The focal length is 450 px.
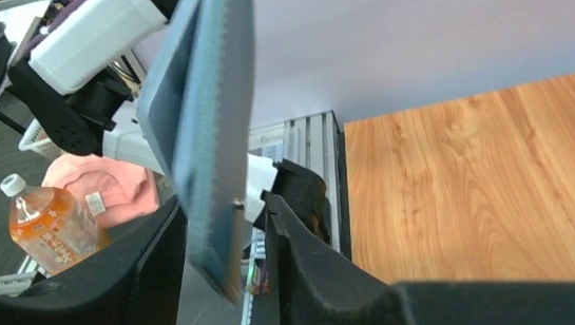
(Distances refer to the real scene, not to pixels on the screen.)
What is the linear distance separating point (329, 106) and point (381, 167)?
0.587ft

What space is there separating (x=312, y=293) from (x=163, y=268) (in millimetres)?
46

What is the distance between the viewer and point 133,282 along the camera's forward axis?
0.079 m

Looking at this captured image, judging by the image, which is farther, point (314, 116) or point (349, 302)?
point (314, 116)

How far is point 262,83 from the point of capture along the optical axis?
0.793m

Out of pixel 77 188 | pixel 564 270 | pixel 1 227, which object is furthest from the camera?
pixel 1 227

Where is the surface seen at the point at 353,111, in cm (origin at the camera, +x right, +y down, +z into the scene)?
(11.7, -9.2, 82.4)

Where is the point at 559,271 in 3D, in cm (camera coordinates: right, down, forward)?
(28.4, 11.4, 50.6)

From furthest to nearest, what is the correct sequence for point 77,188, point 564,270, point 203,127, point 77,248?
point 77,188 → point 77,248 → point 564,270 → point 203,127

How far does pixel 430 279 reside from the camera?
21.36 inches

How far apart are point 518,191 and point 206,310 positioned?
0.426 metres

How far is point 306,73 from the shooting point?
2.547 ft

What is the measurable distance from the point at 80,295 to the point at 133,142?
437mm

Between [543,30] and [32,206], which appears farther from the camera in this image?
[543,30]

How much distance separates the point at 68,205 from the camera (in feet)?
2.142

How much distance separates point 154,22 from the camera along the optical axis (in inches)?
13.91

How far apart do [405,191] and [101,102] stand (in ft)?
1.363

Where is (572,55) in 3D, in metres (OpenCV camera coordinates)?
(0.433, -0.165, 0.727)

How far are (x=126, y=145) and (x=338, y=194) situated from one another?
329mm

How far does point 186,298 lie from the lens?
625mm

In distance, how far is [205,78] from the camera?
9.8cm

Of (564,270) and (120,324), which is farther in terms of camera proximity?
(564,270)

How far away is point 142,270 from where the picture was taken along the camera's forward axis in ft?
0.282
